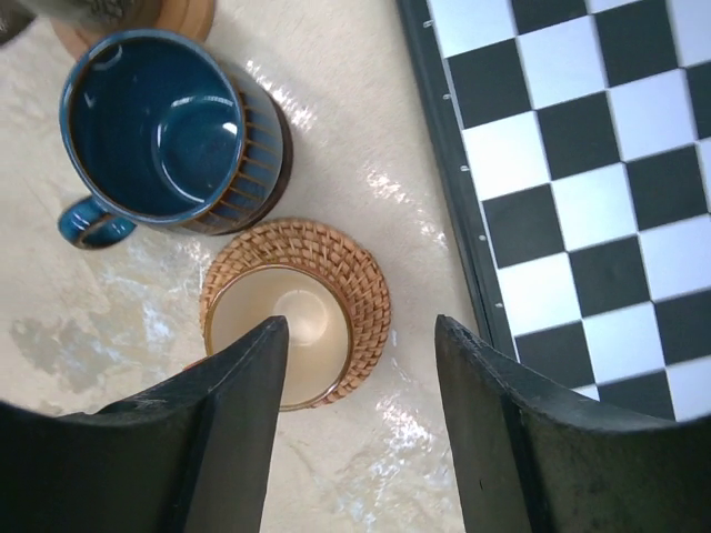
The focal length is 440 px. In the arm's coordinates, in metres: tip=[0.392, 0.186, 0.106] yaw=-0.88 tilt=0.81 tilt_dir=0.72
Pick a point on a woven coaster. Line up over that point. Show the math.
Woven coaster: at (309, 247)
Spot straight below the gripper: (367, 294)
Error right in the image ~ -0.031 m
Error up in the image ~ 0.025 m
Image right, in the arm's axes = (cos(yaw), sin(yaw)) = (cos(-0.88), sin(-0.88)) = (0.637, -0.771)
Image up, in the arm's axes = (-sin(yaw), cos(yaw)) = (0.771, 0.637)
Move = error right * image right + error up * image up = -0.031 * (0.637, -0.771) + 0.025 * (0.771, 0.637) = (0.000, 0.040) m
Goal = tip + move = (0.392, 0.186) + (0.000, 0.040) = (0.392, 0.226) m
Length of the move = sqrt(0.000**2 + 0.040**2) = 0.040 m
Lined up before the move (within 0.02 m)? 0.040 >= 0.02, so no
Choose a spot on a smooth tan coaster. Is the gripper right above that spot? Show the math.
Smooth tan coaster: at (186, 17)
Spot straight below the gripper: (367, 294)
Error right in the image ~ -0.095 m
Error up in the image ~ 0.146 m
Image right, in the arm's axes = (cos(yaw), sin(yaw)) = (cos(-0.88), sin(-0.88)) = (0.637, -0.771)
Image up, in the arm's axes = (-sin(yaw), cos(yaw)) = (0.771, 0.637)
Move = error right * image right + error up * image up = -0.095 * (0.637, -0.771) + 0.146 * (0.771, 0.637) = (0.052, 0.166) m
Goal = tip + move = (0.392, 0.186) + (0.052, 0.166) = (0.444, 0.352) m
Length of the move = sqrt(0.052**2 + 0.166**2) = 0.174 m
Lined up (within 0.02 m)? 0.174 >= 0.02, so no
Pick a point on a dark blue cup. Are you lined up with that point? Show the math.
Dark blue cup: at (179, 144)
Spot straight below the gripper: (367, 294)
Error right in the image ~ -0.100 m
Error up in the image ~ 0.080 m
Image right, in the arm's axes = (cos(yaw), sin(yaw)) = (cos(-0.88), sin(-0.88)) = (0.637, -0.771)
Image up, in the arm's axes = (-sin(yaw), cos(yaw)) = (0.771, 0.637)
Move = error right * image right + error up * image up = -0.100 * (0.637, -0.771) + 0.080 * (0.771, 0.637) = (-0.002, 0.128) m
Goal = tip + move = (0.392, 0.186) + (-0.002, 0.128) = (0.390, 0.314) m
Length of the move = sqrt((-0.002)**2 + 0.128**2) = 0.128 m
Lined up (within 0.02 m)? 0.128 >= 0.02, so no
